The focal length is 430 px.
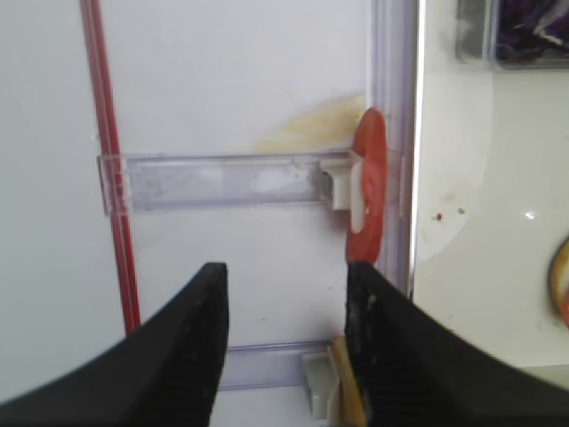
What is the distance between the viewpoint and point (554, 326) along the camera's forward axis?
12.69 inches

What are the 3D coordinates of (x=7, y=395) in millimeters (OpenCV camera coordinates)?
(-194, 141, 305)

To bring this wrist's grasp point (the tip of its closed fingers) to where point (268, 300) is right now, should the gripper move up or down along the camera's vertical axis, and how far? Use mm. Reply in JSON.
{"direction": "down", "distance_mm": 46}

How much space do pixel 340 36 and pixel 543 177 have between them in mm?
165

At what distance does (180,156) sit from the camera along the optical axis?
272 mm

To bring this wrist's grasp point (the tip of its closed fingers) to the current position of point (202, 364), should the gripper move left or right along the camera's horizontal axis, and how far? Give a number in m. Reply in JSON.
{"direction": "left", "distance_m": 0.018}

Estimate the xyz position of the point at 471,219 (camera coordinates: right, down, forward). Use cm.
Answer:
(12.6, 1.8, 29.6)

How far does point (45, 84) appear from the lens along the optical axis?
25.6cm

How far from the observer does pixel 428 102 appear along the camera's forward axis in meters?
0.275

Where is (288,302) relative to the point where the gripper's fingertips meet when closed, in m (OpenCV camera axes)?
(0.001, 0.048, 0.182)

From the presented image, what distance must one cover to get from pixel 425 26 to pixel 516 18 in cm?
4.9

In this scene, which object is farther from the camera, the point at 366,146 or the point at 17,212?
the point at 17,212

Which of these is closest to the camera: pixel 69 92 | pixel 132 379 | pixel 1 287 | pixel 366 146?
pixel 132 379

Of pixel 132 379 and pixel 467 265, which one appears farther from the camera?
pixel 467 265

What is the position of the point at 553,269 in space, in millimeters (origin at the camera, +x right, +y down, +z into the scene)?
(187, 53, 307)

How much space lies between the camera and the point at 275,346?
0.311 meters

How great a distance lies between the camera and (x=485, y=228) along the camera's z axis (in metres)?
0.298

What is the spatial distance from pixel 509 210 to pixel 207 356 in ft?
0.866

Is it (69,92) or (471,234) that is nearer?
(69,92)

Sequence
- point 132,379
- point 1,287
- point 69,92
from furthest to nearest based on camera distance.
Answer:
point 1,287 → point 69,92 → point 132,379

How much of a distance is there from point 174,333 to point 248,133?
0.202m

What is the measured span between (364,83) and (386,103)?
0.063 ft

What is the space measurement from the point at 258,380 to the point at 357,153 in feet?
0.599

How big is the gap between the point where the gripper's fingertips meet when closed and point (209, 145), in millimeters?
168

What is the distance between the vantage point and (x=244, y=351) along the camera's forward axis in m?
0.310

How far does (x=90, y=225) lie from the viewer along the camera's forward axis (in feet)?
0.913

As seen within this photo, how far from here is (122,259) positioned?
0.937 feet
